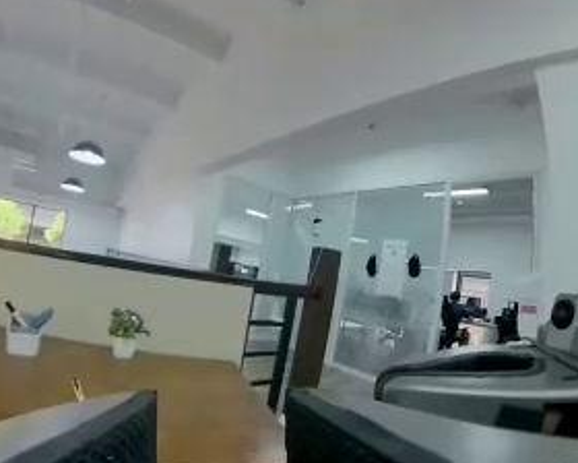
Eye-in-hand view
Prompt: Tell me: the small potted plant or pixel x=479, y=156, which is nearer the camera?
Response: the small potted plant

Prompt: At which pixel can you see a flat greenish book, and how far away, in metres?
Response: not in frame

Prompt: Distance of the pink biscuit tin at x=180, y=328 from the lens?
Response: not found

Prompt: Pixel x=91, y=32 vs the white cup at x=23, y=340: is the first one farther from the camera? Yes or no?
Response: yes

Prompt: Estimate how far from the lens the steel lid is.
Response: not visible

